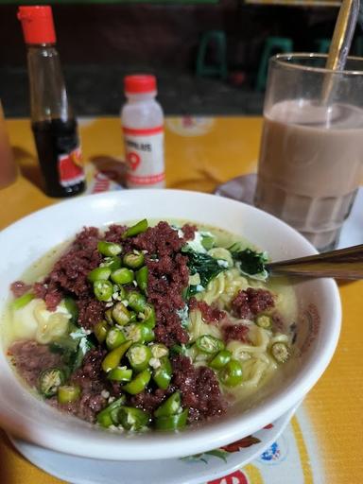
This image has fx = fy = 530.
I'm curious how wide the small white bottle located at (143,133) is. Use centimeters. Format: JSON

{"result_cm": 4}

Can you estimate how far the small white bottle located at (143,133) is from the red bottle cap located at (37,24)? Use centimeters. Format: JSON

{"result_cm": 13}

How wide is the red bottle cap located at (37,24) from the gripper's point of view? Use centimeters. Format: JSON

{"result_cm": 3}

